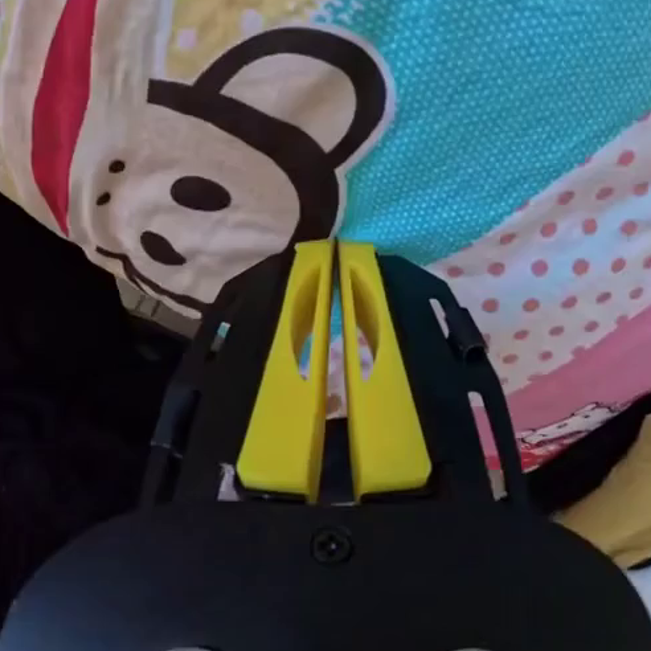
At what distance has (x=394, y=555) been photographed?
49 millimetres

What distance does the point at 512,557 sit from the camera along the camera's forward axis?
0.155ft

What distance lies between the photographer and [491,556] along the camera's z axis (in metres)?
0.048

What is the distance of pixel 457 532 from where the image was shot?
51 mm

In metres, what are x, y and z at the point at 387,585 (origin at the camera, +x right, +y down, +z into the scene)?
(0.008, 0.037, 0.046)

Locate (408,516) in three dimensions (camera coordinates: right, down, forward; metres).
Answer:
(0.012, 0.030, 0.053)

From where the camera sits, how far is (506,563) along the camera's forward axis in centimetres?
4.7

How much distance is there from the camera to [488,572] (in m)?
0.046

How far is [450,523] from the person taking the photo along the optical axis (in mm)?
52

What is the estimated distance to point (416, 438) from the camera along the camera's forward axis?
0.228 ft

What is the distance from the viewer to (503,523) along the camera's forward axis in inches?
2.02

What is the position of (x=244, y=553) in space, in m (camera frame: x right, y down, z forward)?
(-0.012, 0.034, 0.049)
